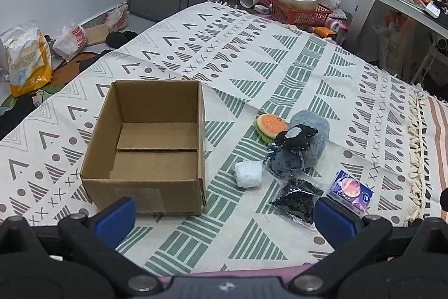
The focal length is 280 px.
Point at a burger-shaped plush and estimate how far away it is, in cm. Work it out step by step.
Pixel: (270, 125)
Opposite edges: (257, 134), (279, 117)
Apparent span = √((279 − 257)² + (134 − 117)²) = 28 px
True span ≈ 4.9 cm
Distance from the camera = focal length × true span ÷ apparent span = 280 × 4.9 ÷ 28 = 49.0 cm
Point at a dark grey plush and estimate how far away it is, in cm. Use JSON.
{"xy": [284, 162], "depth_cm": 41.5}
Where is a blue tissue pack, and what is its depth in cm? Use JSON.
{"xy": [351, 190], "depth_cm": 41.4}
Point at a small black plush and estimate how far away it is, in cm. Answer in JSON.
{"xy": [295, 137], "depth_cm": 39.6}
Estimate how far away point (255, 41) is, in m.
0.716
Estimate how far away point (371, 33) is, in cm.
102.9
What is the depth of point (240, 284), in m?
0.060
